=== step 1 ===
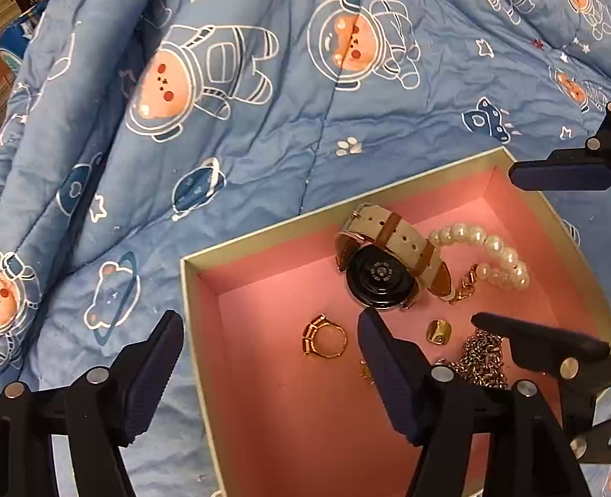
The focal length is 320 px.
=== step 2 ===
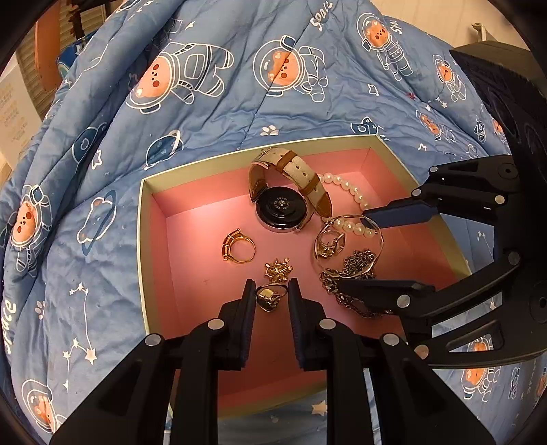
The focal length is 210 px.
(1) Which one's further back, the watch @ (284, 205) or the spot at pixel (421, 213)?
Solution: the watch @ (284, 205)
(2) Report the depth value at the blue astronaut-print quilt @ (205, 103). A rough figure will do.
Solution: approx. 18 cm
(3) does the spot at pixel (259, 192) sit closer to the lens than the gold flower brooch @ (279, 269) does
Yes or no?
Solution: no
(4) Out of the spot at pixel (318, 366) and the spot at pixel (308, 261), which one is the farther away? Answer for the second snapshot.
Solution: the spot at pixel (308, 261)
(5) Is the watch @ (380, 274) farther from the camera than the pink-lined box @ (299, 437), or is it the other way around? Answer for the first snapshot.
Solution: the watch
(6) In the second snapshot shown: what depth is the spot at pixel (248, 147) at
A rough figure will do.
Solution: approx. 21 cm
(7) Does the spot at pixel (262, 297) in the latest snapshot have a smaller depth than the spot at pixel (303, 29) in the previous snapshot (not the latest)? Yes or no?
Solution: yes
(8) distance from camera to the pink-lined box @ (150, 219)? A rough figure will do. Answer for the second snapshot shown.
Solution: approx. 12 cm
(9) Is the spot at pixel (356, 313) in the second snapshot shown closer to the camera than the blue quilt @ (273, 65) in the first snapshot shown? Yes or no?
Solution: yes
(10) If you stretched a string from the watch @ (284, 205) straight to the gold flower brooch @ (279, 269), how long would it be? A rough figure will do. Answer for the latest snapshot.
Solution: approx. 5 cm
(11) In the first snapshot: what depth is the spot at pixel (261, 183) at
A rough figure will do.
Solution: approx. 22 cm
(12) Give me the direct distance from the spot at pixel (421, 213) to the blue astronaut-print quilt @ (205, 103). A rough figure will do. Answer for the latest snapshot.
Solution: approx. 22 cm
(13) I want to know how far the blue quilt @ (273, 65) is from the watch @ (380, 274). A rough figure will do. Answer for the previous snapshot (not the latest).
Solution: approx. 16 cm
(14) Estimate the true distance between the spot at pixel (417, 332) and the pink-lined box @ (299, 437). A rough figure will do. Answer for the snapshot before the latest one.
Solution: approx. 8 cm
